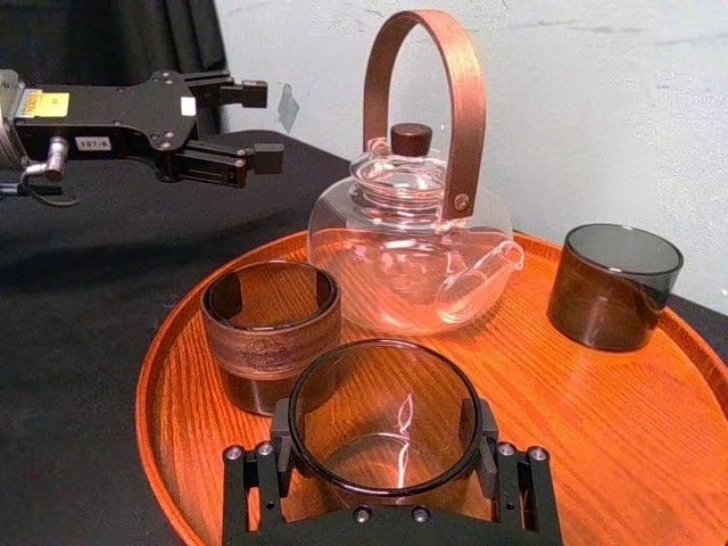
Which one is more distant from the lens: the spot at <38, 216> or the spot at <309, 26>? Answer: spot at <309, 26>
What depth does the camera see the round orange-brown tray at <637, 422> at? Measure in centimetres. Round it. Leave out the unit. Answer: 23
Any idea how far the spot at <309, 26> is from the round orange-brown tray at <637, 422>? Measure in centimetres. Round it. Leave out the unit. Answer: 63
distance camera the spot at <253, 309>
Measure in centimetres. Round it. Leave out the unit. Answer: 27
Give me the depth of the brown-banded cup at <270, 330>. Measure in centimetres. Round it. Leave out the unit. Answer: 20
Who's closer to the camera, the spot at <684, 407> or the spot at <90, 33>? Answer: spot at <684, 407>
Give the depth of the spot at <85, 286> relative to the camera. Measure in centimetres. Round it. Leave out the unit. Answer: 36
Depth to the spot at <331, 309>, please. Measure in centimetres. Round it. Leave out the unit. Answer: 22
